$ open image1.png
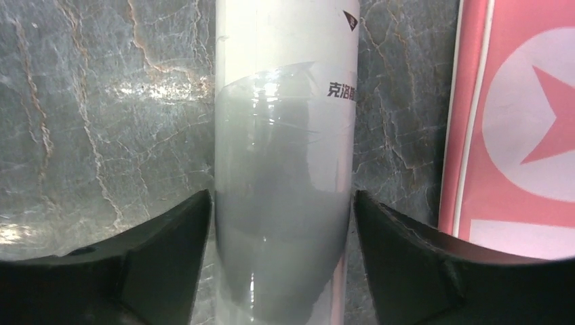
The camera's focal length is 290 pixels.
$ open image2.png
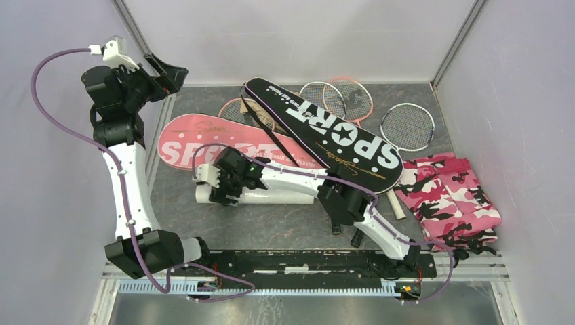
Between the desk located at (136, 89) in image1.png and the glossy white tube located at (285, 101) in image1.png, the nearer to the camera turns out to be the glossy white tube.
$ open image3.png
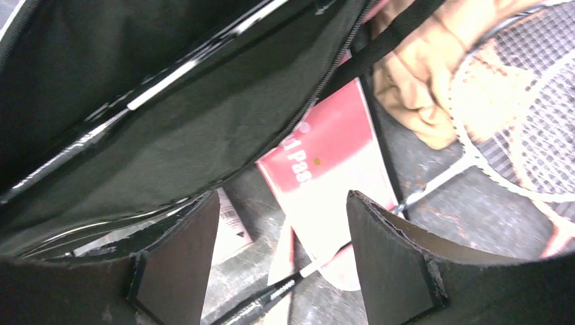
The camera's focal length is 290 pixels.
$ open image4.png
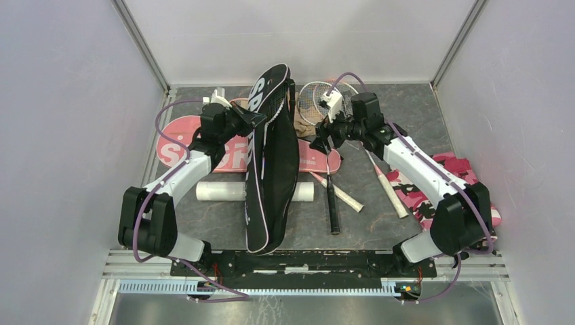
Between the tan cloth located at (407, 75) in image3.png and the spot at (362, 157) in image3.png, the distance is 10 cm.
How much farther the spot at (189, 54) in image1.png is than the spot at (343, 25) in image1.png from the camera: 5 cm.
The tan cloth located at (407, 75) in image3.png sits 30 cm from the camera.
